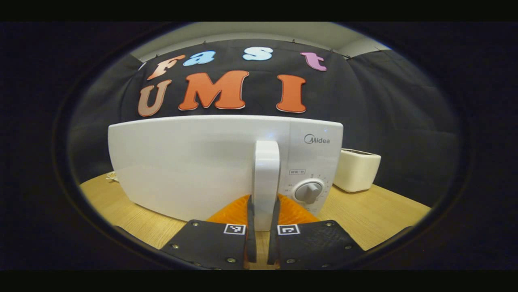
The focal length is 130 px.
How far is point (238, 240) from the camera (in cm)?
6.2
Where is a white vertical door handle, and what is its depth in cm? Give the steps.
Position in the image: (266, 170)
Opposite edges: (253, 184), (278, 187)
Span in pixels = √((278 − 253)² + (187 − 184)²) = 25 px
Real span ≈ 2.4 cm
Distance from the camera = focal length × real span / span in pixels = 130 × 2.4 / 25 = 12.5 cm
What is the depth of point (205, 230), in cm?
6.8
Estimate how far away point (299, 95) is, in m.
0.595
